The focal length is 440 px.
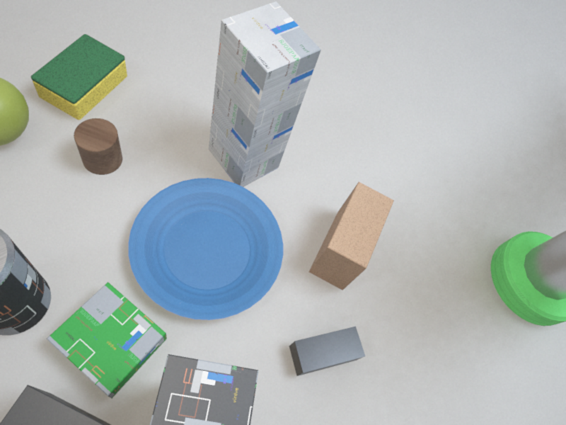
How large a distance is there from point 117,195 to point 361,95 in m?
0.383

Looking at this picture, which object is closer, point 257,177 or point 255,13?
point 255,13

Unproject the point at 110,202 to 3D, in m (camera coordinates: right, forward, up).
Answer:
(-0.200, 0.508, 0.011)

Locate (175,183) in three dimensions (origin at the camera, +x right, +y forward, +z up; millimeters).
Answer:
(-132, 537, 36)

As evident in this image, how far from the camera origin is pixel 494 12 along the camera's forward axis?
0.845m

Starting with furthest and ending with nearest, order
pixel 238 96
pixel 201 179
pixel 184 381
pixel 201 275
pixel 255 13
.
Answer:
1. pixel 201 179
2. pixel 201 275
3. pixel 238 96
4. pixel 255 13
5. pixel 184 381

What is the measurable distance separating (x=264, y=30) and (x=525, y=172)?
48.2 cm

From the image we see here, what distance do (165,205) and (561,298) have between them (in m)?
0.483

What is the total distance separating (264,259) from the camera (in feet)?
1.648

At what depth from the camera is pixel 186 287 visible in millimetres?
475

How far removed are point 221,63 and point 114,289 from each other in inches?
9.72

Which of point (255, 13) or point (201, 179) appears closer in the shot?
point (255, 13)

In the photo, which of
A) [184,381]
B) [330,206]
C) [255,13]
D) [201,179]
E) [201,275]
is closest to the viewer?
[184,381]

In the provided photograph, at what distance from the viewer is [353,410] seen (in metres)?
0.459

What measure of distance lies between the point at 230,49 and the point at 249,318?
277 millimetres

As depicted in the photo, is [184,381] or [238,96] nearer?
[184,381]

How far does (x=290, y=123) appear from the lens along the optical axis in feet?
1.606

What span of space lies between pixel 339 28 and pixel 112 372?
611mm

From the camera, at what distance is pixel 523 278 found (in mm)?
536

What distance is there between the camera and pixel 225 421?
28.3 cm

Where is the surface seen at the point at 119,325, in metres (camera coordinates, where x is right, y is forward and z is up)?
(-0.157, 0.422, -0.108)

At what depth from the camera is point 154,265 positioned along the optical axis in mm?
475

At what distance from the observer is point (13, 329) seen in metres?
0.407
